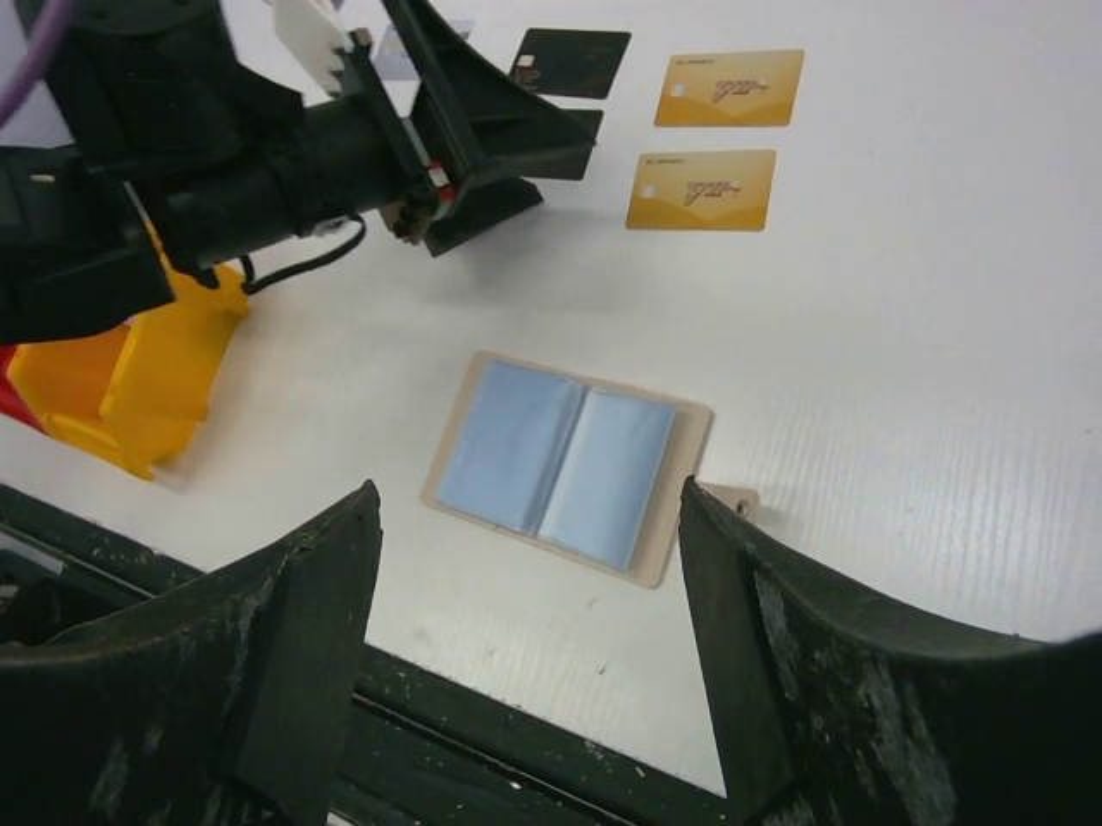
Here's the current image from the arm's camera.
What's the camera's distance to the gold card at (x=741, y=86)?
The gold card at (x=741, y=86) sits about 42 centimetres away.
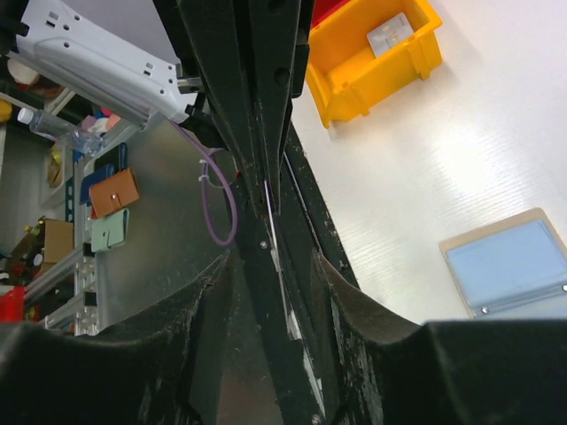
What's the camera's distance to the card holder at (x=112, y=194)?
The card holder at (x=112, y=194) sits about 75 centimetres away.
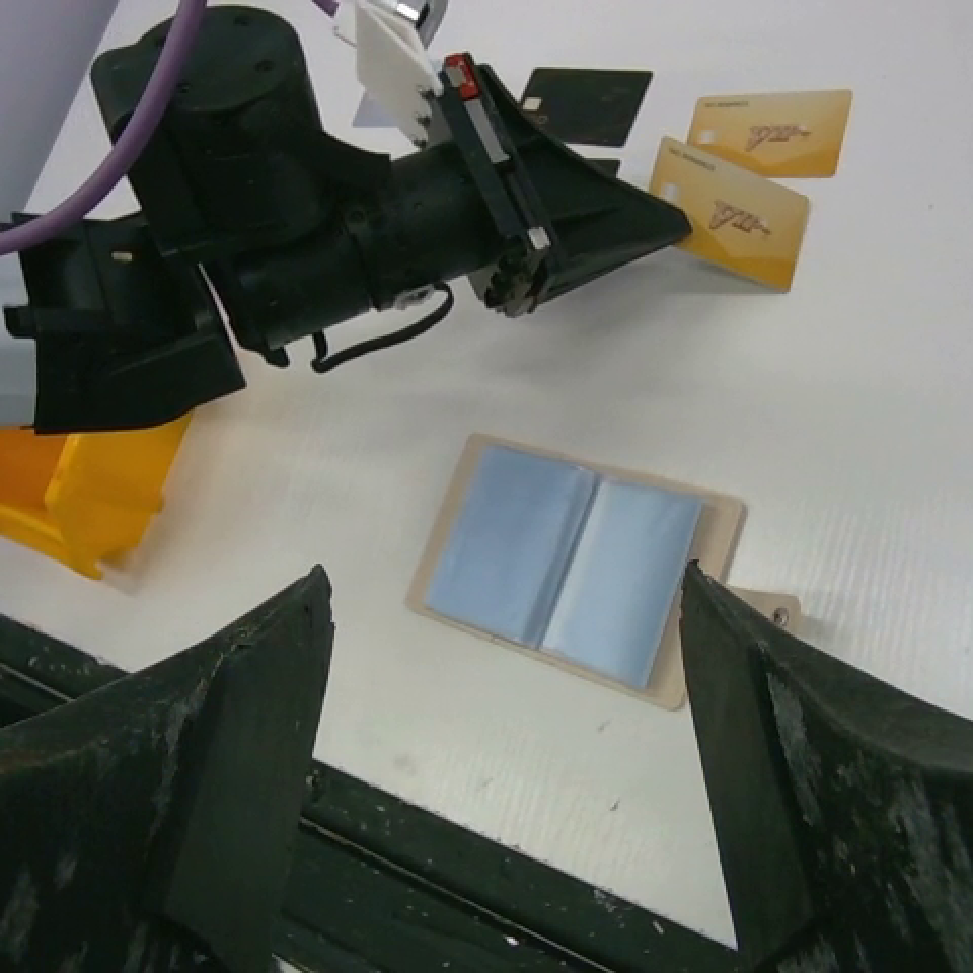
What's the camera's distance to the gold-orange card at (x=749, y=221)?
The gold-orange card at (x=749, y=221) sits about 41 centimetres away.
